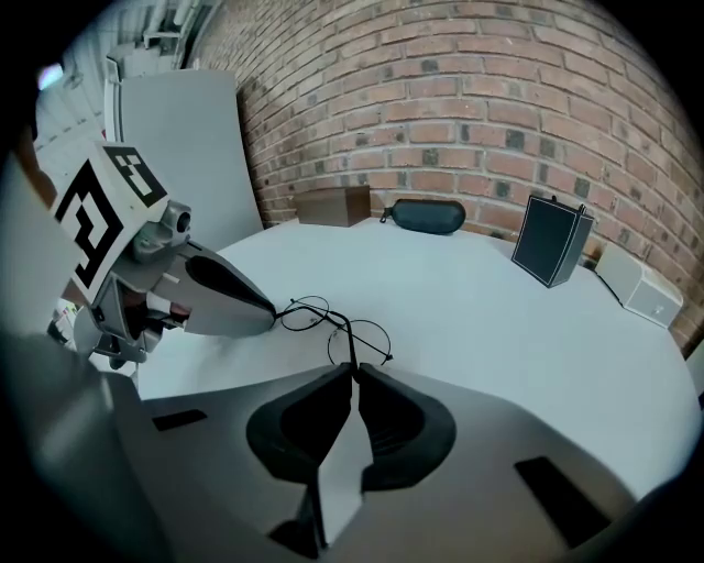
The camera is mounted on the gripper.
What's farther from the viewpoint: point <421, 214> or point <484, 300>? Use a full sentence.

Between point <421, 214> and point <484, 300>, the greater distance from the camera belongs to point <421, 214>.

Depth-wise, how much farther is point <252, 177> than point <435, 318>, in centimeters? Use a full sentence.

The camera's distance to point <252, 177> is greater than its distance to point <435, 318> by 55.3 cm.

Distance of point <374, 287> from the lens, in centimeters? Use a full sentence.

From the lens, point <374, 287> is about 21.4 cm away.

